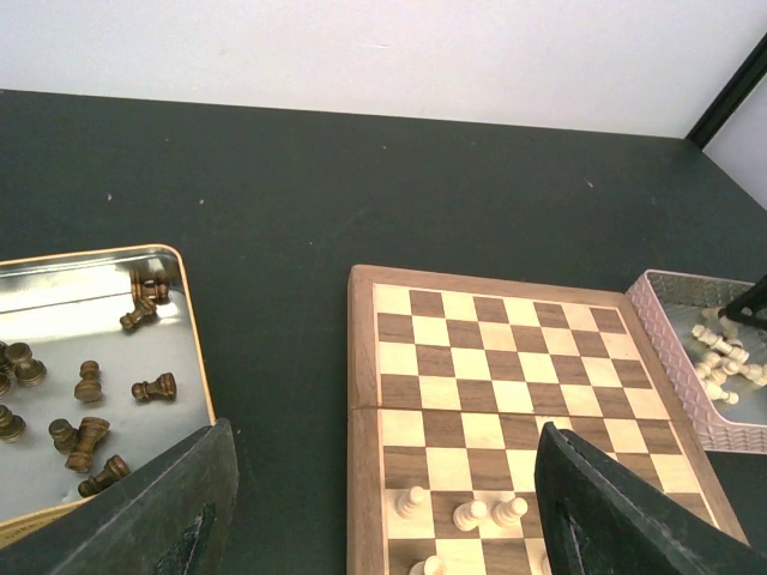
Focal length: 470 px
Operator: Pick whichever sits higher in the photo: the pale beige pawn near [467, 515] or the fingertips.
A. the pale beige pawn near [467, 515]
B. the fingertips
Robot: B.
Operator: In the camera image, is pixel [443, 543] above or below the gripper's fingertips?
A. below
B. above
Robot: A.
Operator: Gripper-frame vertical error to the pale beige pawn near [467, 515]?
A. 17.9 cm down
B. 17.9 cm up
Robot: A.
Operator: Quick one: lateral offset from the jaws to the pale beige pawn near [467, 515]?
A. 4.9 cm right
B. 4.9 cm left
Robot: A.
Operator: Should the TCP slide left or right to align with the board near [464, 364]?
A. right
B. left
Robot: A.
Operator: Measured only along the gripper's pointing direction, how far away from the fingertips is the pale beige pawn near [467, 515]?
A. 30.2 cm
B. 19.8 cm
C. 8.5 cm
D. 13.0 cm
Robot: D.
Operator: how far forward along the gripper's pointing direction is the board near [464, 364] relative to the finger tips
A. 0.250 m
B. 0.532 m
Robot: A.
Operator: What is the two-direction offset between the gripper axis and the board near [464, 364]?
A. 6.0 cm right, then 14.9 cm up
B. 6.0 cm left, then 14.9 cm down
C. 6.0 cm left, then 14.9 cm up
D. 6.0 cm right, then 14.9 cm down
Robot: D.
